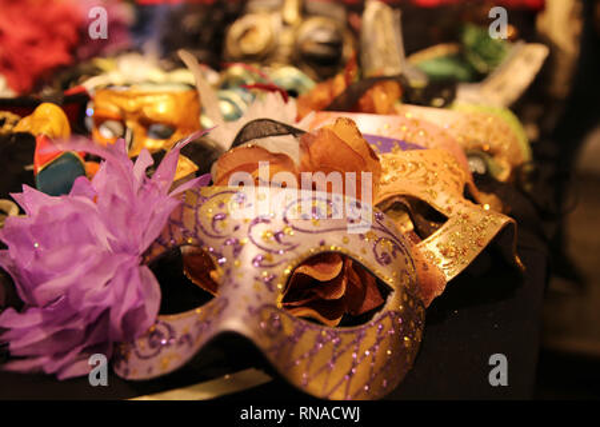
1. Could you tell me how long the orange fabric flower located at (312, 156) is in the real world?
4.2 in end to end.
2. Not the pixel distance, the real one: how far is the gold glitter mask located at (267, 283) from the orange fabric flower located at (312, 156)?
About 4.4 in apart.
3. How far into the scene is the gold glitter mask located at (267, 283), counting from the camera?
22.0 in.
